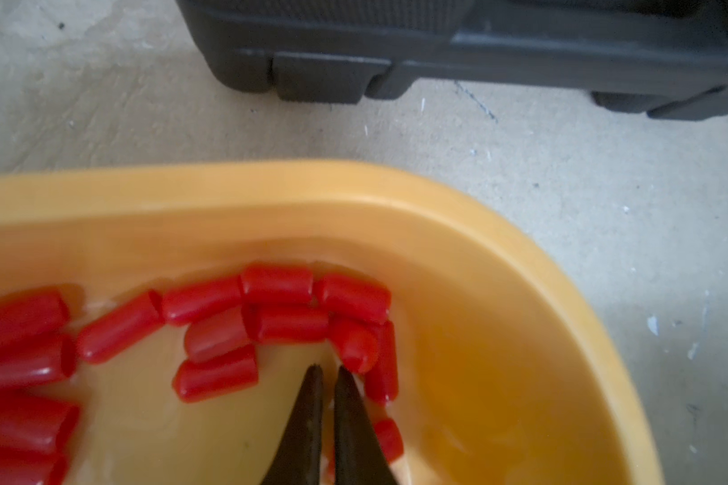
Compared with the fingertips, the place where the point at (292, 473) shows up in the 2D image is lower.
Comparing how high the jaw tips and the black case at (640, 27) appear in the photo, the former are lower.
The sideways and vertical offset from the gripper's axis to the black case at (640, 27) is 3.7 inches right and 3.7 inches up.
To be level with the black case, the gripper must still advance 1.7 inches.
